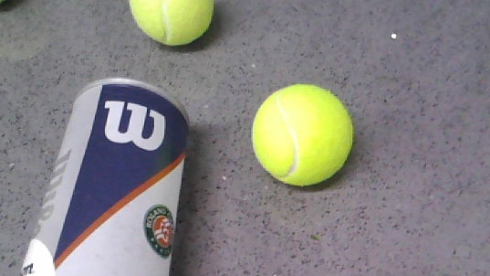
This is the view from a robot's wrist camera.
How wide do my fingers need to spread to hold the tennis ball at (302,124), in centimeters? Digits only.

6.3

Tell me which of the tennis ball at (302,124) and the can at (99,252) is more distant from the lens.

tennis ball

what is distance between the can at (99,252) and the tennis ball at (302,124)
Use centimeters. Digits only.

13.0

